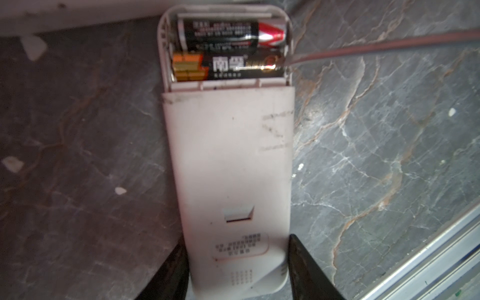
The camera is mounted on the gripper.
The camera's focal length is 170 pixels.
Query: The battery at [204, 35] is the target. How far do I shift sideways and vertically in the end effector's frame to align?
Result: 0.012 m left, then 0.095 m up
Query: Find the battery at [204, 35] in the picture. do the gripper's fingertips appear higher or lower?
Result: lower
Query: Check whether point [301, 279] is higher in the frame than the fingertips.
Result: no
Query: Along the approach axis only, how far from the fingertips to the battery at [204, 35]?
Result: approximately 0.012 m
